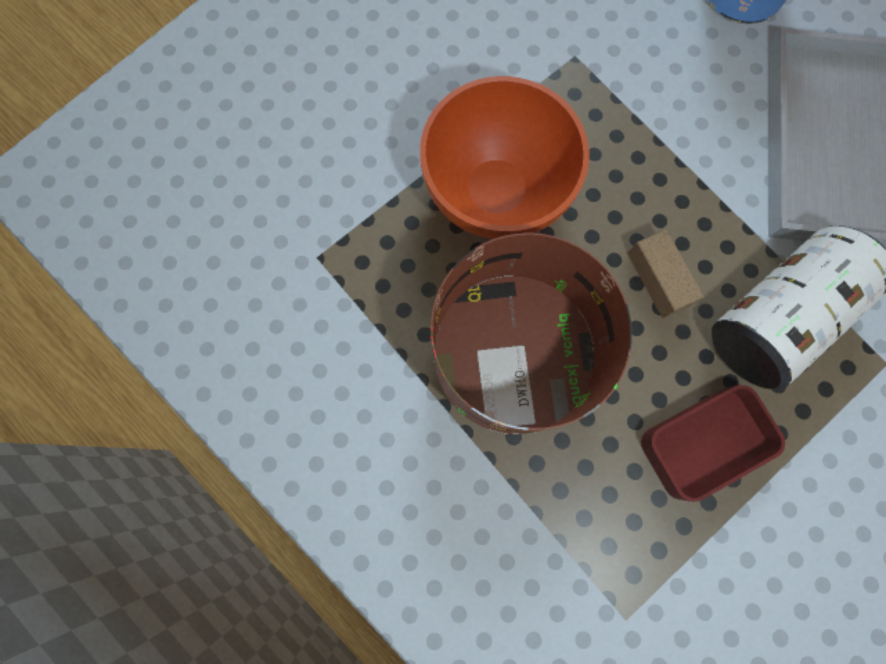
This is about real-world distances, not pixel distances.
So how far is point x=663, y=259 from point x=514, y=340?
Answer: roughly 131 millimeters
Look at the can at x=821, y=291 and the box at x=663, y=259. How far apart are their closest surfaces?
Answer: roughly 19 millimeters
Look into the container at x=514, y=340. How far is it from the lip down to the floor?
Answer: roughly 88 millimeters
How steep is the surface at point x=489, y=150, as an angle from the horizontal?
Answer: roughly 35°
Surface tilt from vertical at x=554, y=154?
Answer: roughly 36°
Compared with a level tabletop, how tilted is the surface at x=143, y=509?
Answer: roughly 90°
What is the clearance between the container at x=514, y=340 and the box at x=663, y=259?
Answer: roughly 57 millimeters
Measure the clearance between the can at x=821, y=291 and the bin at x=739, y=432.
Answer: roughly 7 millimeters
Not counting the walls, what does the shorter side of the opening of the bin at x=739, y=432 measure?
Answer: roughly 53 millimeters
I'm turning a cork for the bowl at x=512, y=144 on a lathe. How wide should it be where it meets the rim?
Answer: roughly 117 millimeters
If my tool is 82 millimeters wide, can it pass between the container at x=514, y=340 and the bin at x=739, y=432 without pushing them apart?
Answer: no
